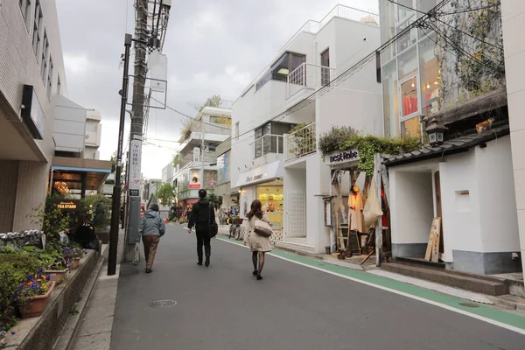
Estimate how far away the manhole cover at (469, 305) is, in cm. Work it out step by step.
Endpoints: (458, 304), (479, 306)
True size ≈ 36.4 cm
Apparent size = sqrt((479 - 458)^2 + (306 - 304)^2) = 21 px
Focal length ≈ 340 px
Distance from the camera = focal length * true size / apparent size = 340 * 36.4 / 21 = 589.3 cm
